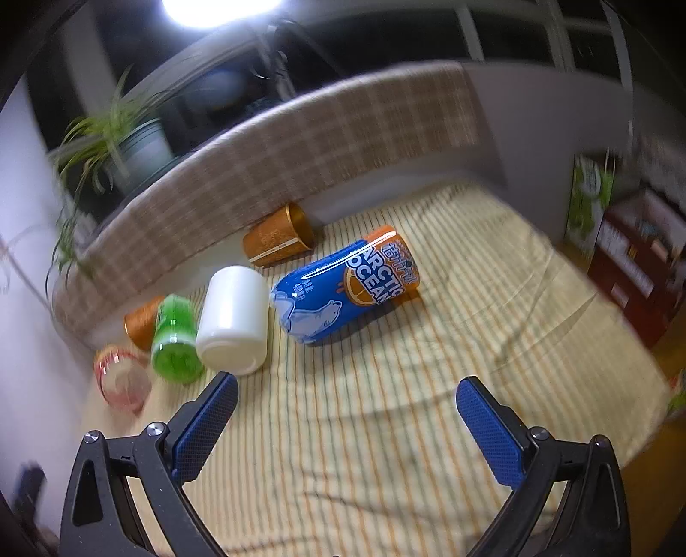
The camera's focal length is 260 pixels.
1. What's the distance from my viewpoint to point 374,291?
About 0.212 metres.
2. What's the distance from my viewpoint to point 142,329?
About 0.299 metres.
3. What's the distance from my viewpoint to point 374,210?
About 0.354 metres.
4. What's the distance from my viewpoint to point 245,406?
About 0.219 metres.
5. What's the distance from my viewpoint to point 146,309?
About 0.310 metres.
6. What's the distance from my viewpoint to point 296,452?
About 0.176 metres.
